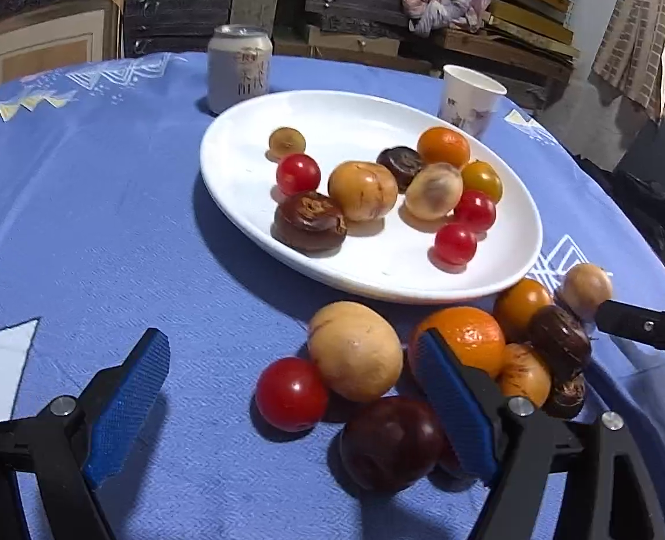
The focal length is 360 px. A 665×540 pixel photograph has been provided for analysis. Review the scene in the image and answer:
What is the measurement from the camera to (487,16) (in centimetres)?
101.7

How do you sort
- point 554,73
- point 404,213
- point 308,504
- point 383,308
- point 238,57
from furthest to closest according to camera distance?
point 554,73 > point 238,57 > point 404,213 > point 383,308 > point 308,504

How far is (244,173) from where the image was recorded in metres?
0.238

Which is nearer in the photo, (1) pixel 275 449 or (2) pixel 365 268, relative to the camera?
(1) pixel 275 449

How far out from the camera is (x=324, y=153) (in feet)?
0.942

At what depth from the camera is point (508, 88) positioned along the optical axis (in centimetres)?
123.9

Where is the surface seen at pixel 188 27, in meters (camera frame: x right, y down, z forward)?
(-0.488, -0.848, 0.968)

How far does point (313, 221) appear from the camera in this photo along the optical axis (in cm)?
19.2

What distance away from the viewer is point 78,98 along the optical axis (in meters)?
0.317

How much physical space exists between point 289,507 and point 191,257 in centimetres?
14.3

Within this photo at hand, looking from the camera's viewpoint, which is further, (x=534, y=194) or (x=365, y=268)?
(x=534, y=194)

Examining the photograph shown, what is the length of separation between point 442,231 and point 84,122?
353 millimetres

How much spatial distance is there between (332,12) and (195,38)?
50.4 cm

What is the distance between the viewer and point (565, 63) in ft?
3.852

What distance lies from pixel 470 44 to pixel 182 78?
3.792ft

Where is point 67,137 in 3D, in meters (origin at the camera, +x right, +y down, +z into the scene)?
(-0.253, -0.124, 0.257)

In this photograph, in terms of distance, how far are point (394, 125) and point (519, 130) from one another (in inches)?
10.80

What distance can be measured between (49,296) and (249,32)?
28.8 centimetres

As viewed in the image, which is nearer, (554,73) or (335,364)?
(335,364)

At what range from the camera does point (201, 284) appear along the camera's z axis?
184 millimetres

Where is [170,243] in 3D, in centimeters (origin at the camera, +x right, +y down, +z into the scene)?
(-9.7, -1.5, 19.9)

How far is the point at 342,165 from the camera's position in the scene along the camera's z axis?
8.45 inches

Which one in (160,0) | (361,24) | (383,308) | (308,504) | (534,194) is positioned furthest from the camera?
(361,24)
